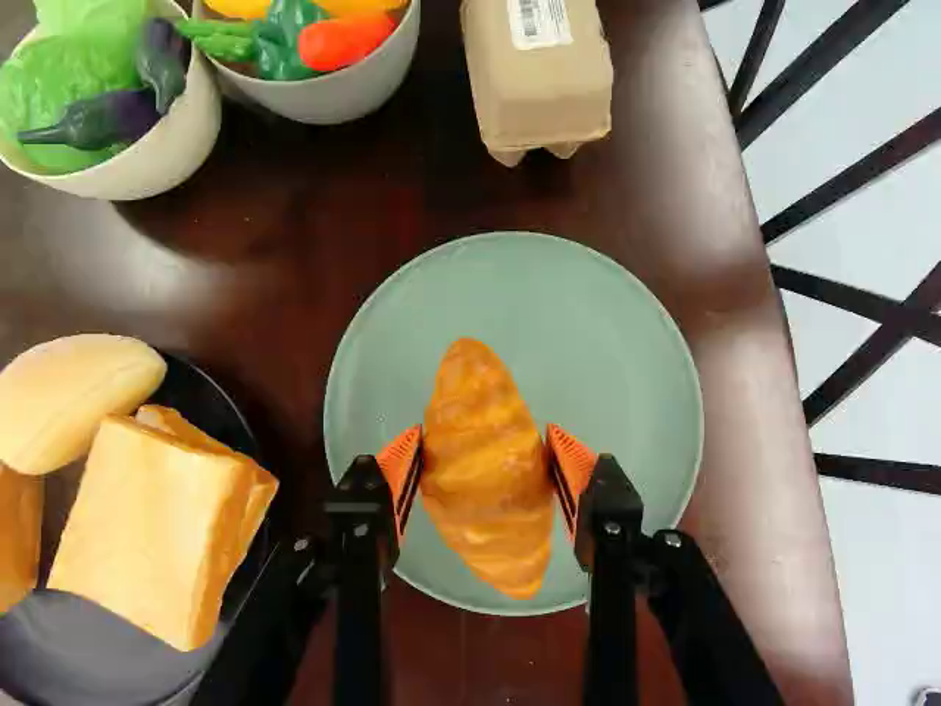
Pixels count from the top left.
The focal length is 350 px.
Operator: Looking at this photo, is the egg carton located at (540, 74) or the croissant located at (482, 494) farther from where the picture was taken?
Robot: The egg carton.
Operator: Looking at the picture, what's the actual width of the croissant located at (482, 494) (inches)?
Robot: Approximately 2.3 in.
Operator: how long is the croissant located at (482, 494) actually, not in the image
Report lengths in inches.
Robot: Approximately 4.3 in.
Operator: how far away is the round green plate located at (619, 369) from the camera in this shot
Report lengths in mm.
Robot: Approximately 250 mm.
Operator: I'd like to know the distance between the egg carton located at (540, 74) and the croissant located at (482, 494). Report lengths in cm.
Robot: Approximately 25.5 cm.
